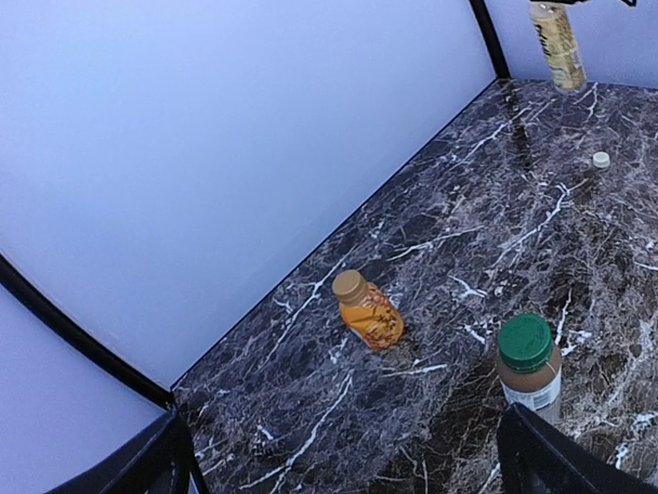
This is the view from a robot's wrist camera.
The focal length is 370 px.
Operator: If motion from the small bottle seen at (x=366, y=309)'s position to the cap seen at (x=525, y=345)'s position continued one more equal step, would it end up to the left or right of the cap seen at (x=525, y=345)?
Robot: right
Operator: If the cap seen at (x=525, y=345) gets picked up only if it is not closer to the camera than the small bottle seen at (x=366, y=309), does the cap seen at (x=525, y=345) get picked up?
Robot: no
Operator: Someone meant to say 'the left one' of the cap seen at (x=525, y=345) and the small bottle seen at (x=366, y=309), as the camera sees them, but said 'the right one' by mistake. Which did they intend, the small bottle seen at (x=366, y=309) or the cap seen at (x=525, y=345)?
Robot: the small bottle
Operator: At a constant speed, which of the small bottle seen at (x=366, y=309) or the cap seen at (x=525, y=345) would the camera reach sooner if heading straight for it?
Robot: the cap
